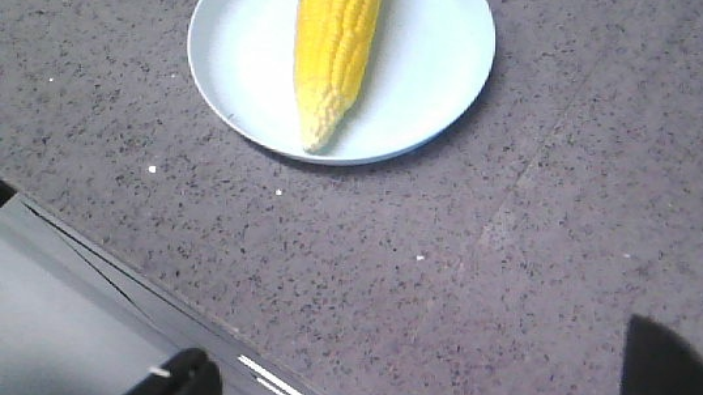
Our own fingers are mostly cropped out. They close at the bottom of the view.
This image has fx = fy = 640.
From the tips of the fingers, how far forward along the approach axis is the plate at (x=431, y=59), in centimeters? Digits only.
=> 31.6
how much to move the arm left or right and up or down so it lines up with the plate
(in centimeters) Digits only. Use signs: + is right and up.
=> [0.6, 2.0]
